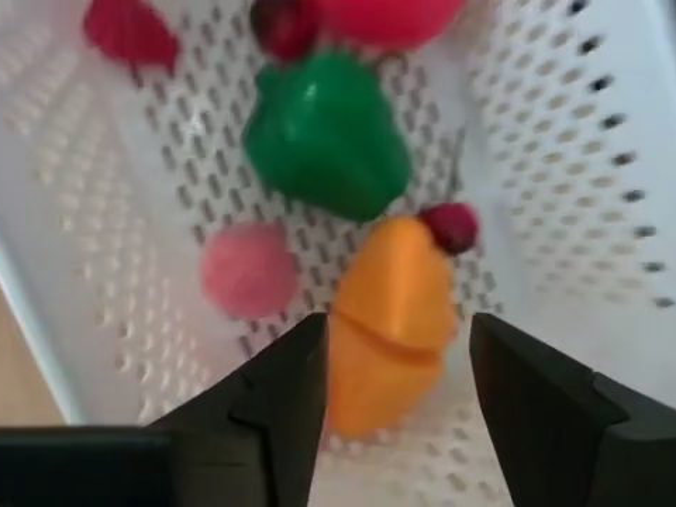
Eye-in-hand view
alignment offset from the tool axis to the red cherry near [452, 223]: Right 0.021 m and up 0.011 m.
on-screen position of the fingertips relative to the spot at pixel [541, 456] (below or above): Above.
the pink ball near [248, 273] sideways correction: Left 0.048 m.
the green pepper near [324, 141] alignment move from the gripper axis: Left 0.022 m and up 0.042 m.
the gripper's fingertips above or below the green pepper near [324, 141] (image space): Below.
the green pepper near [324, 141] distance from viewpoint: 0.130 m.
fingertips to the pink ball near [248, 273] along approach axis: 0.040 m.
